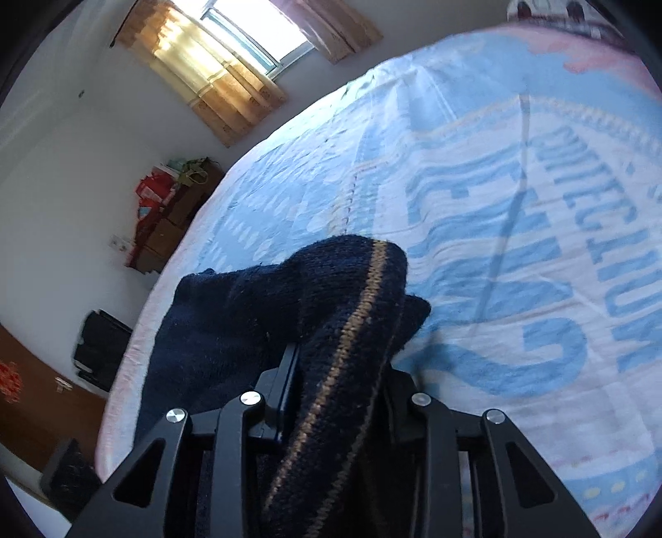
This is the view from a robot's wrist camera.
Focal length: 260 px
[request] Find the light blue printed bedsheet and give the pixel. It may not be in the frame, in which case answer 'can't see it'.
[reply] (x=517, y=207)
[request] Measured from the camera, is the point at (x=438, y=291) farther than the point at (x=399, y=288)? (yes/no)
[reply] yes
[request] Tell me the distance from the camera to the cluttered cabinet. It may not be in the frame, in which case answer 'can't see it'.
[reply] Estimated at 1.659 meters.
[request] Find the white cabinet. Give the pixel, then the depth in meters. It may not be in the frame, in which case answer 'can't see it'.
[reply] can't see it
